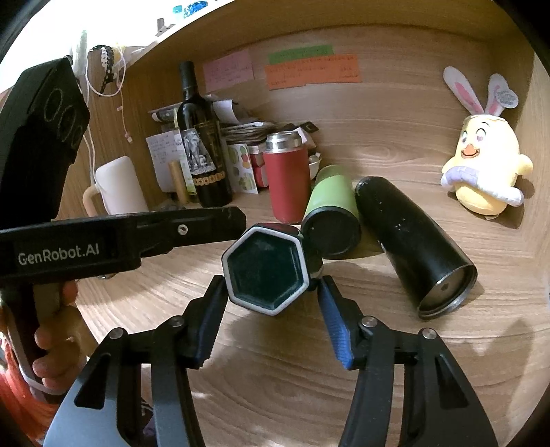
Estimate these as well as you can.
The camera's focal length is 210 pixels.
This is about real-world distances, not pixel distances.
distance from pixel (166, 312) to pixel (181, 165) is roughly 33.2 cm
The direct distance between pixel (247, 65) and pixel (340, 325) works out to 53.5 cm.
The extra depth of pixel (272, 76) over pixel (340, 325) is 31.2 cm.
